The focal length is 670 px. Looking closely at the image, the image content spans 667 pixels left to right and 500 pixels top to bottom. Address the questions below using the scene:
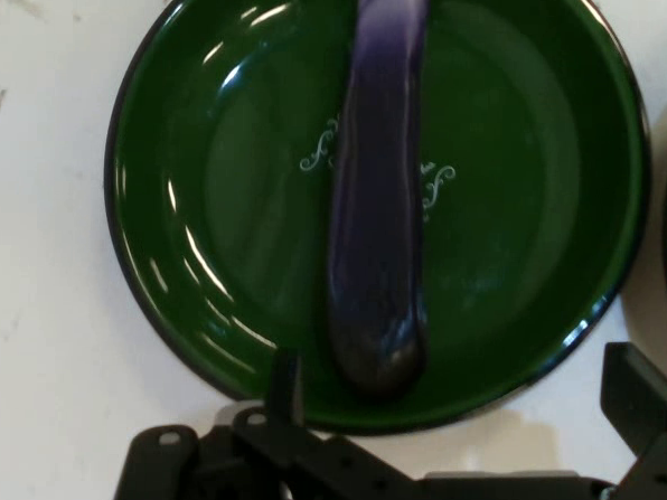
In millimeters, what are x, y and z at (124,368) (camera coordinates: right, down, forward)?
(-94, 54, 306)

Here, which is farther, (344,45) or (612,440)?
(344,45)

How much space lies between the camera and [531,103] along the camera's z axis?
0.993 feet

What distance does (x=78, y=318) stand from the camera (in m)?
0.313

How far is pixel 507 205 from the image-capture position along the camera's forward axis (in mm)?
297

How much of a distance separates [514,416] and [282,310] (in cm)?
10.7

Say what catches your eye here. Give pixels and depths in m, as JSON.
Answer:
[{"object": "eggplant", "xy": [377, 204], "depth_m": 0.268}, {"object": "green plate", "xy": [189, 149], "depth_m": 0.316}]

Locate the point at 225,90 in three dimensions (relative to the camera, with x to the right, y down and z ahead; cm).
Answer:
(-5.1, -7.6, 32.0)

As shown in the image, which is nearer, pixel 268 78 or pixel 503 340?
pixel 503 340

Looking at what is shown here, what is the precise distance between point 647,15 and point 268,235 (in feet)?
0.649

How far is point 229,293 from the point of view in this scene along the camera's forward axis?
0.302 metres

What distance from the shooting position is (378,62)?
282 millimetres

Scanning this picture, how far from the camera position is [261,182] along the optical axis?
313 mm

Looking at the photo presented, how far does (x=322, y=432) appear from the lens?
26.1 centimetres

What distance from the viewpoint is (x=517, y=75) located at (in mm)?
305

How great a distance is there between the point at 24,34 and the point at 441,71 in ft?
0.693

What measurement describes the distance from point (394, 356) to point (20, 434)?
0.176m

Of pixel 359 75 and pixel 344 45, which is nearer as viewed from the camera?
pixel 359 75
